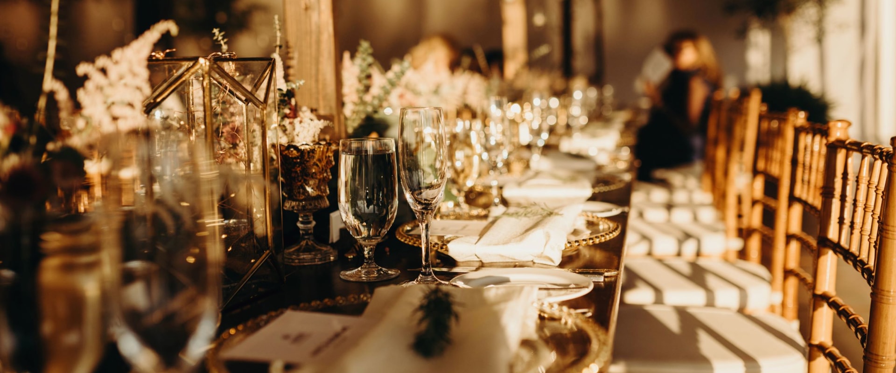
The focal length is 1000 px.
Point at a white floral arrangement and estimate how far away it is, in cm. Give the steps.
Position in the image: (406, 84)
Edge pixels: (343, 87), (486, 80)
Size in the image = sqrt((486 - 343)^2 + (87 - 80)^2) = 143 px
True size ≈ 33.4 cm
Distance = focal length * true size / size in the image = 1000 * 33.4 / 143 = 233.6 cm
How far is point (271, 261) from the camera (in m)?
1.20
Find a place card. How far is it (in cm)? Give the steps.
Position in the image: (297, 337)
Edge pixels: (220, 355), (369, 325)
Size in the image = sqrt((369 - 220)^2 + (355 - 325)^2) = 152 px
True size ≈ 14.6 cm
Distance = focal length * true size / size in the image = 1000 * 14.6 / 152 = 96.1 cm
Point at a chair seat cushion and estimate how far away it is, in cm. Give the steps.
Position in the image: (697, 284)
Edge pixels: (624, 278), (778, 294)
Size in the image = sqrt((778 - 624)^2 + (294 - 278)^2) = 155 px
True size ≈ 30.8 cm
Distance = focal length * true size / size in the image = 1000 * 30.8 / 155 = 198.7 cm
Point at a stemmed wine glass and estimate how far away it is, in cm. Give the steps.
Position in the image: (423, 172)
Edge pixels: (421, 107), (426, 283)
Size in the image = sqrt((426 - 421)^2 + (283 - 107)^2) = 176 px
True size ≈ 21.7 cm
Distance = focal length * true size / size in the image = 1000 * 21.7 / 176 = 123.3 cm
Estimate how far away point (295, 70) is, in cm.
164.1
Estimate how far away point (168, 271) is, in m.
0.78
